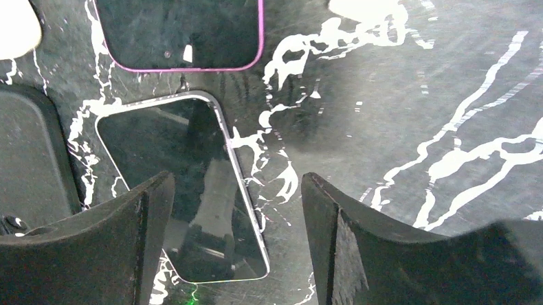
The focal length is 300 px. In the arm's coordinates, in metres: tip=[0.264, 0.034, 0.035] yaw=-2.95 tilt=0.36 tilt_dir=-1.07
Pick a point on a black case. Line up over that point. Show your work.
Black case: at (8, 154)
Where the gripper would land: (242, 152)
Error right in the picture ≈ -0.150 m
Error up in the picture ≈ -0.011 m
Picture right, in the arm's axes = (cos(yaw), sin(yaw)) = (cos(-2.95), sin(-2.95)) = (-0.982, -0.190)
Picture up, in the arm's axes = (-sin(yaw), cos(yaw)) = (0.190, -0.982)
Move = error right × picture right + error up × picture up = -0.150 × (-0.982, -0.190) + (-0.011) × (0.190, -0.982) = (0.145, 0.039) m
Goal = tip + move = (0.264, 0.034) + (0.145, 0.039) = (0.409, 0.073) m
Distance to move = √(0.145² + 0.039²) = 0.150 m
Lined up already (within 0.02 m)? 0.150 ≥ 0.02, so no
